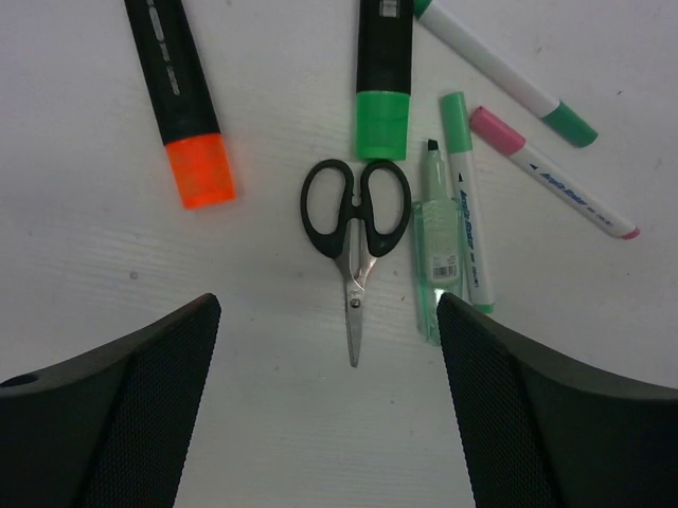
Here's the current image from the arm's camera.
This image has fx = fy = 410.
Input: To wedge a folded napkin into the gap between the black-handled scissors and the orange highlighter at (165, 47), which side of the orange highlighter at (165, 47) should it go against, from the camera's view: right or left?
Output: right
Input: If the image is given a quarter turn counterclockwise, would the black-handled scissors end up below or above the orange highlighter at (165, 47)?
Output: above
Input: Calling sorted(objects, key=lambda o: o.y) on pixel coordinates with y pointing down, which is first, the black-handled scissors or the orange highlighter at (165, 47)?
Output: the orange highlighter
